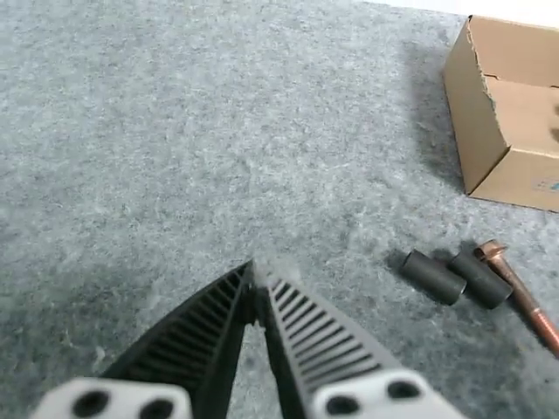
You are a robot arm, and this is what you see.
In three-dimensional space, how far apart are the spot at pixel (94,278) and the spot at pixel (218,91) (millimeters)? 172 millimeters.
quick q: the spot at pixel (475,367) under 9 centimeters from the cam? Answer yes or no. No.
